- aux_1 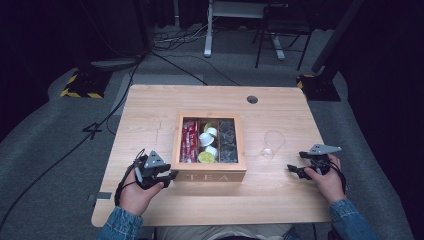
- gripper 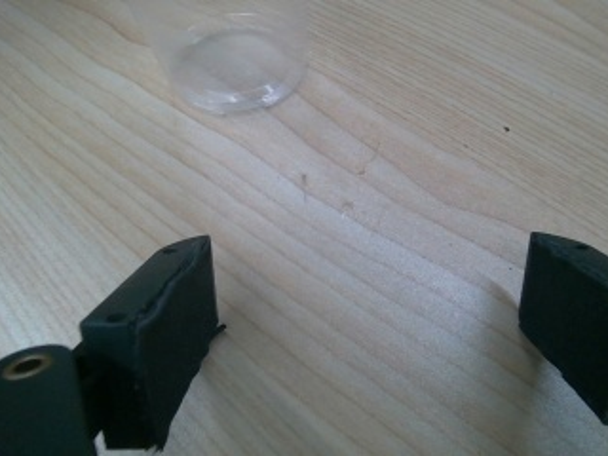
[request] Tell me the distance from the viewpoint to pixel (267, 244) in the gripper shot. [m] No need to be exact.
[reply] 0.12 metres
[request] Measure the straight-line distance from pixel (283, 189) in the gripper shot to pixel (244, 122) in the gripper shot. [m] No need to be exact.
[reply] 0.03 metres
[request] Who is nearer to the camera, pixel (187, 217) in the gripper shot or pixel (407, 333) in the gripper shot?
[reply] pixel (407, 333) in the gripper shot
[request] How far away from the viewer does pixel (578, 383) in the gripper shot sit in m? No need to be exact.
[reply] 0.07 metres
